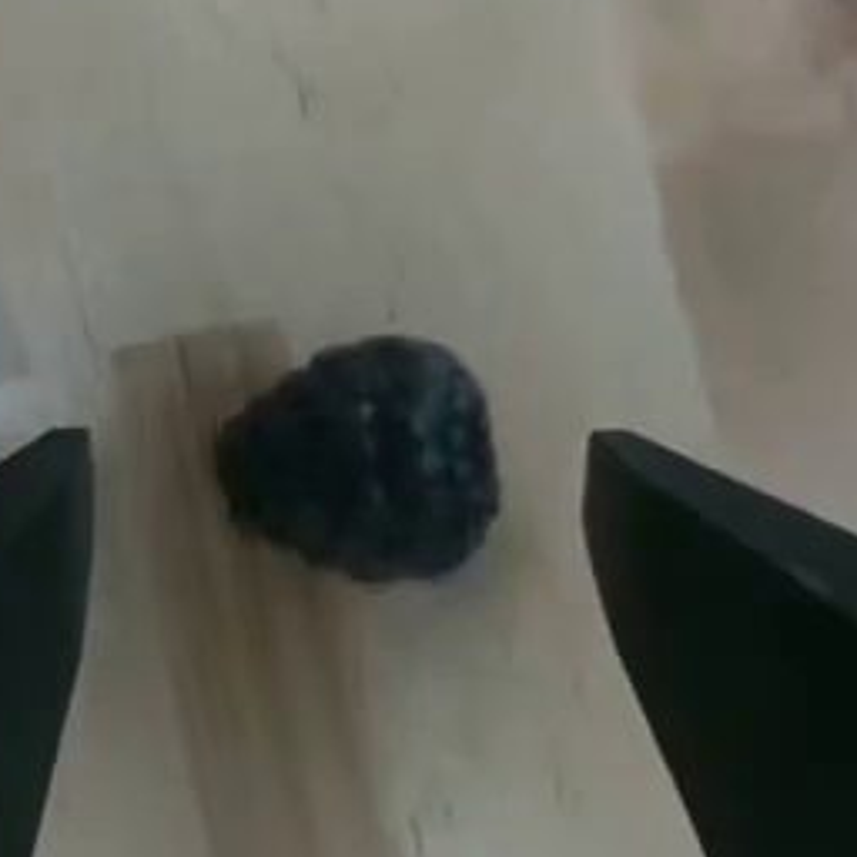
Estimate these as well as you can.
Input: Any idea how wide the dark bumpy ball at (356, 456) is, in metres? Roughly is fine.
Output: Approximately 0.03 metres
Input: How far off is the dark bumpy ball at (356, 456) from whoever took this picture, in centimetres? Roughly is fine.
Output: Approximately 11 centimetres
